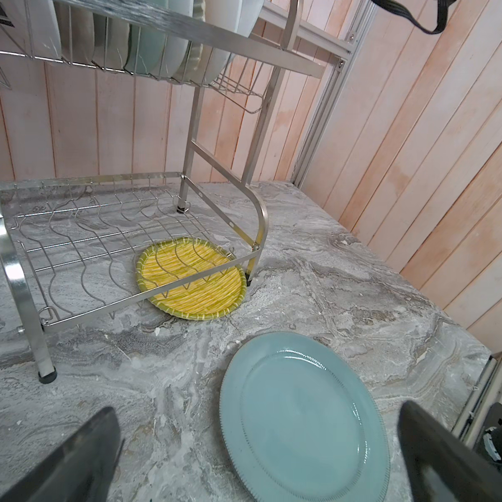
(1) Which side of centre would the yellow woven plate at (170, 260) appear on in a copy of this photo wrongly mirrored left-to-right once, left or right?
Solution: right
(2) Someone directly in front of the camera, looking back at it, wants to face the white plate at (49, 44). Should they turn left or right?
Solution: right
